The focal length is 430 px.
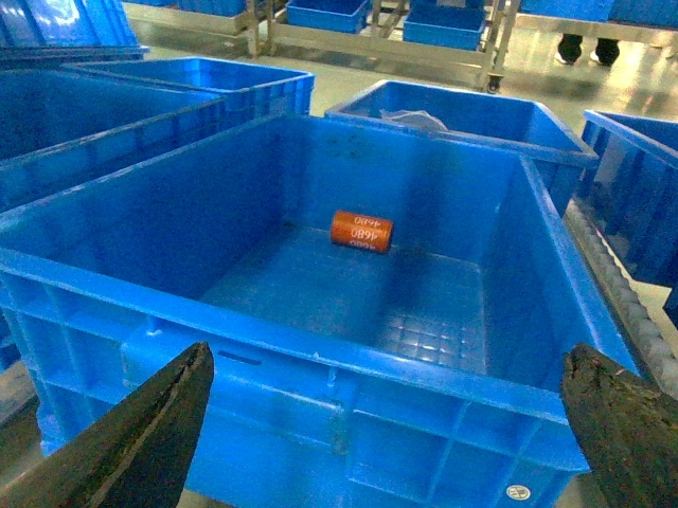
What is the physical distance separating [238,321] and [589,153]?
0.512 metres

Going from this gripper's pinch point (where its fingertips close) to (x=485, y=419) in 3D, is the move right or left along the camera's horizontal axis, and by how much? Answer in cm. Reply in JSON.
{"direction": "right", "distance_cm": 4.7}

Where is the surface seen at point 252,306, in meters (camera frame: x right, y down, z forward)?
(-0.101, 0.045, 0.461)

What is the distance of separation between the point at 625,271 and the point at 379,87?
22.06 inches

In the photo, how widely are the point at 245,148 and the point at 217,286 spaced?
0.159 meters

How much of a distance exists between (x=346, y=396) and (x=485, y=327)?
33.0 centimetres

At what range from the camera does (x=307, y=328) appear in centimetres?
44.3

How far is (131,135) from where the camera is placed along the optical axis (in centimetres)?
42.1

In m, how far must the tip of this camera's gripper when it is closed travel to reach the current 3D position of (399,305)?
0.392

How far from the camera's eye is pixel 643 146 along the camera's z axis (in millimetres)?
612

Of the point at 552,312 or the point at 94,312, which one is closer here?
the point at 94,312

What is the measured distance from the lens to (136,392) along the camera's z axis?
0.080 meters

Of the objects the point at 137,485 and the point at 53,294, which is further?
the point at 53,294

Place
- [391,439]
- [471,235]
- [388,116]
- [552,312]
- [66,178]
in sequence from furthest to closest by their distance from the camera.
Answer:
[388,116] > [471,235] > [66,178] > [552,312] > [391,439]

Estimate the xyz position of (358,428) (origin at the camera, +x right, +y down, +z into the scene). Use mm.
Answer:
(6, 73, 189)

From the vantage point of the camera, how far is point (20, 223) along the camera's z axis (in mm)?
232

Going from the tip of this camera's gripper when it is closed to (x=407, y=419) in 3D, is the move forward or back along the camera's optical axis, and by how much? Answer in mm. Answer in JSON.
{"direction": "forward", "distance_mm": 73}

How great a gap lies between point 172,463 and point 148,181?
0.295 m

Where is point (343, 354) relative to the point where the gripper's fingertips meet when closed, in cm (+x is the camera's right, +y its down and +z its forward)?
(-1.0, 1.2, 6.5)

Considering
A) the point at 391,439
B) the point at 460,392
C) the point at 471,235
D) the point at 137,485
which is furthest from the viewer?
the point at 471,235

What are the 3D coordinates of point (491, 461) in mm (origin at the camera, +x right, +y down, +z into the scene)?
(62, 85, 181)

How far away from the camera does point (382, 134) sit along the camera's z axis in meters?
0.536

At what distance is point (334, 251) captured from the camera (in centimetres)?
57.4

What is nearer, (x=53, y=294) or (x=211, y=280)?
(x=53, y=294)

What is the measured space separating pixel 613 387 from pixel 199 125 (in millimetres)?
561

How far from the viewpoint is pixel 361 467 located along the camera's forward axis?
0.667ft

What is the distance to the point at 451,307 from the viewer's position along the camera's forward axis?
19.34 inches
